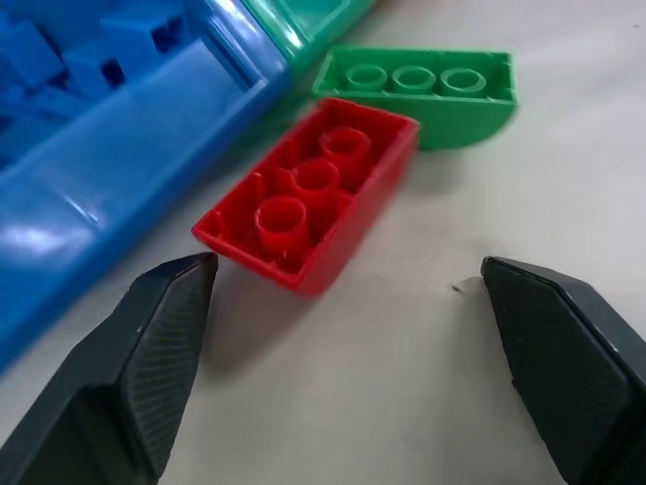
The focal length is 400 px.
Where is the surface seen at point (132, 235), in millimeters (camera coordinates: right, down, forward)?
(-42, -2, 88)

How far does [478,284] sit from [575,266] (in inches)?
0.96

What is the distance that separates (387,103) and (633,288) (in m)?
0.079

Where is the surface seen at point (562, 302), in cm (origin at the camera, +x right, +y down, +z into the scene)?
(4.3, 1.0, 6.9)

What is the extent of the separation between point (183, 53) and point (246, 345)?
0.244ft

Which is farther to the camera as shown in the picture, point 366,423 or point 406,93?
point 406,93

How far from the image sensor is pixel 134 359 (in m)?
0.060

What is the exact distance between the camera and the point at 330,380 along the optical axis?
0.089 meters

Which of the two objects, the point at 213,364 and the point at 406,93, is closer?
the point at 213,364

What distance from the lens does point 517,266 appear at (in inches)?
3.46

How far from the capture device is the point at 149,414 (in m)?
0.063

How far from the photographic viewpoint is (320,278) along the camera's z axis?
94 millimetres

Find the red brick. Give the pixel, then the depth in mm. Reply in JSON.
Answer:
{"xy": [308, 202], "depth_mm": 94}

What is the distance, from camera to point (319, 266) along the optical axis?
88 millimetres

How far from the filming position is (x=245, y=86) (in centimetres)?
10.7

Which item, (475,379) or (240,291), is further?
(240,291)

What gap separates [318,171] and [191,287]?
41 millimetres

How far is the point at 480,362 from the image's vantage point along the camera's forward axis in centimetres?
8.8
